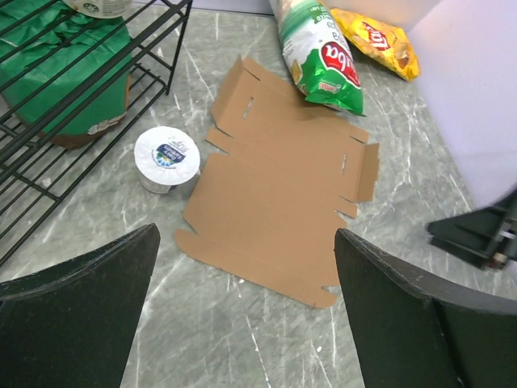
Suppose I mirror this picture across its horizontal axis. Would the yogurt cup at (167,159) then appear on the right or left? Left
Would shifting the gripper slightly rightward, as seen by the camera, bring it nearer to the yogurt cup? No
